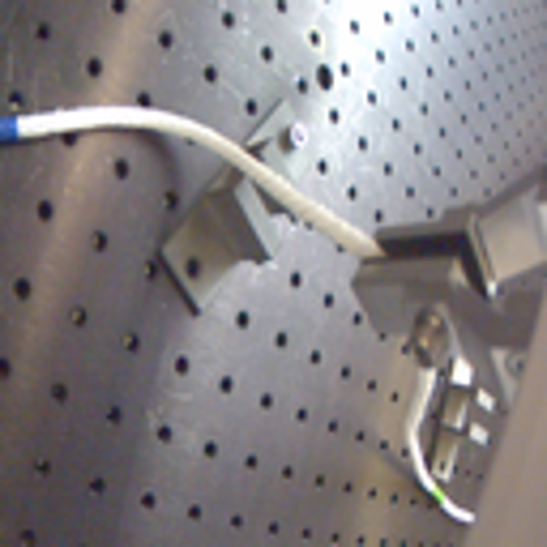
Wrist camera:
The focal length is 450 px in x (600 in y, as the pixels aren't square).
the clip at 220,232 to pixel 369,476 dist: 15.7 centimeters
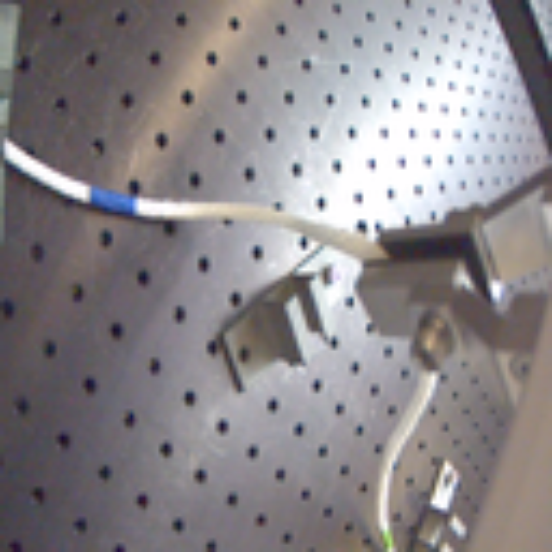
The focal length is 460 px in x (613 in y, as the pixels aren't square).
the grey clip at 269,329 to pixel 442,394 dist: 19.1 centimeters
